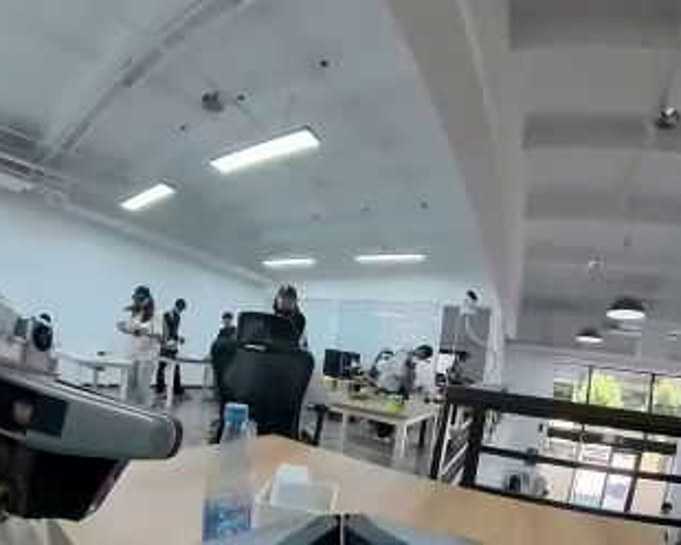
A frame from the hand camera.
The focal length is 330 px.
### Please report the distance between the lens and point (378, 183). Give it in metres. Reply in plain English.
4.9 m or so.

### Please report the distance between the lens and point (291, 379). Give it in metres. Reply in plain English.
1.6 m or so.

### Please report the distance between the lens and point (458, 357). Give it in metres. Reply in plain English.
5.5 m or so.

### Please report the distance between the lens and point (545, 137). Give it in metres. Reply in plain English.
3.2 m or so.

